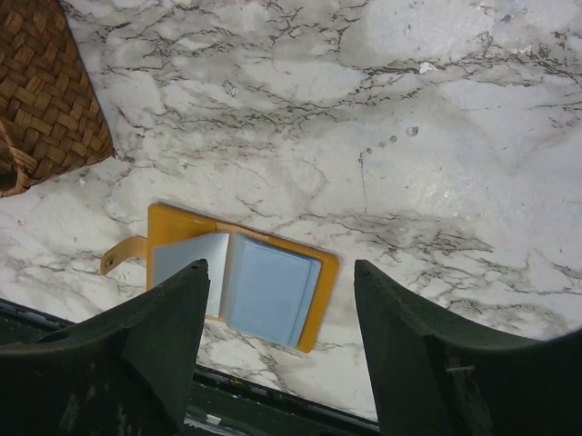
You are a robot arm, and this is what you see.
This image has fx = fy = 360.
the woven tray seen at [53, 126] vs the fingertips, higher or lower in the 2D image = higher
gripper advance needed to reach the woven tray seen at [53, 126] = 11 cm
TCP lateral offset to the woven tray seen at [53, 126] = 15 cm to the left
